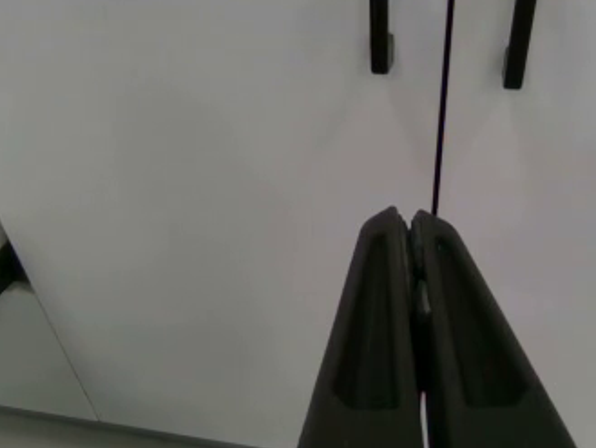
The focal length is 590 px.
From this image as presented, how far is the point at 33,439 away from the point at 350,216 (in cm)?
61.0

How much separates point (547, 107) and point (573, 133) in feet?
0.082

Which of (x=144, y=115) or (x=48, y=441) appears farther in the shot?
(x=48, y=441)

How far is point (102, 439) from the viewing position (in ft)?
2.646

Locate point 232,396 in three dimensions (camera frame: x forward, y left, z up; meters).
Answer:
(0.638, 0.069, -0.185)

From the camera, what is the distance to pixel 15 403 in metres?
0.770

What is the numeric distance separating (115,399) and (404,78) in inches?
20.62

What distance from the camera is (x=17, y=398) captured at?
2.478ft

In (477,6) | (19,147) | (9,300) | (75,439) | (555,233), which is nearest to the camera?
(477,6)

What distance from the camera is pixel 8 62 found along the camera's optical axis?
453 millimetres

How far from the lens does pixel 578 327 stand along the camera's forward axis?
0.458m

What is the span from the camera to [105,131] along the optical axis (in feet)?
1.530

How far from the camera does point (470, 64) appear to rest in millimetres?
358

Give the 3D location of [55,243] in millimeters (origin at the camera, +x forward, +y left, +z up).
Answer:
(562, 218, -19)

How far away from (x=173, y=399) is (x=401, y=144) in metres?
0.425

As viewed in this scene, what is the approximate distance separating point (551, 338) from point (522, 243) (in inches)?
4.09

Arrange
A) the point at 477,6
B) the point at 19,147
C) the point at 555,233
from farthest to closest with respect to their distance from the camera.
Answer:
the point at 19,147 > the point at 555,233 > the point at 477,6

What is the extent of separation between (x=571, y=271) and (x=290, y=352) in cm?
27.1

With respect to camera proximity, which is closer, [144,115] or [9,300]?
[144,115]

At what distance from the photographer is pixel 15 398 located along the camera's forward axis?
75.6 cm

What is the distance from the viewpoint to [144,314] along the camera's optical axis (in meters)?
0.591

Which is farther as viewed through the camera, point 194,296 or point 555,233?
point 194,296

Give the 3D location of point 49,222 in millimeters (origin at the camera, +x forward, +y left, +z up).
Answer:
(545, 216, 1)
